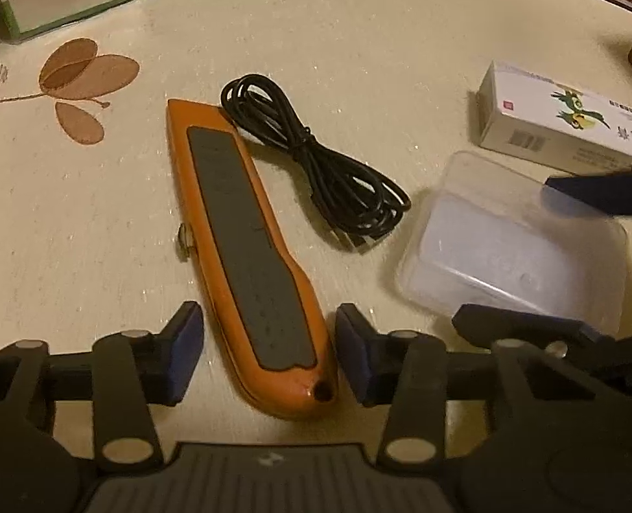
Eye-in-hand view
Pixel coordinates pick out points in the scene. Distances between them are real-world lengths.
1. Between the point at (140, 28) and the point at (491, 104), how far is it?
194 millimetres
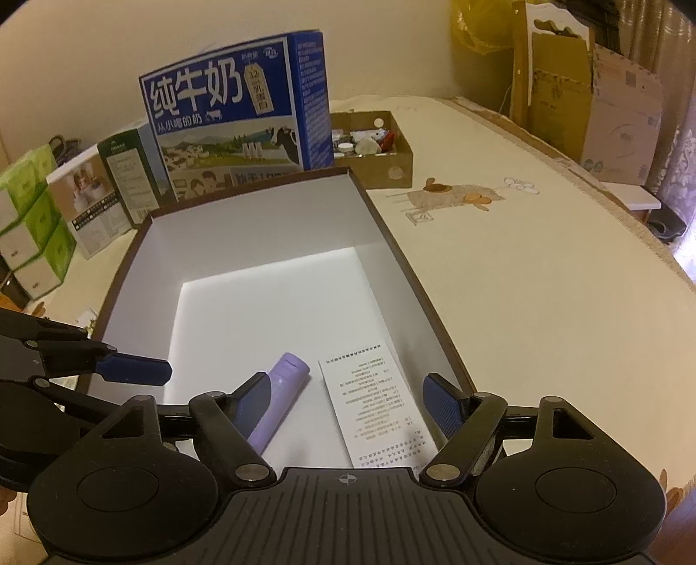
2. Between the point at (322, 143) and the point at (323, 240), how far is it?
124 millimetres
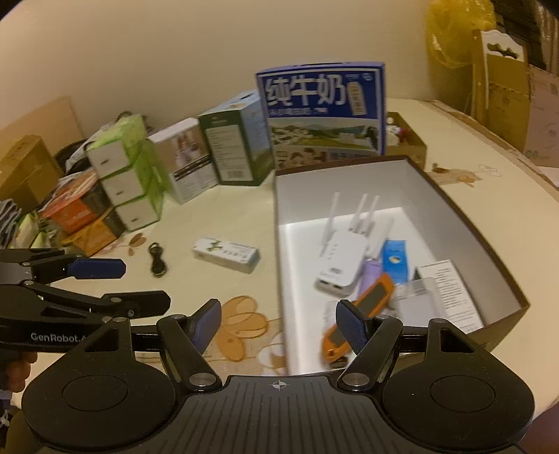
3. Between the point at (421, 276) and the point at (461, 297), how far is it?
66 millimetres
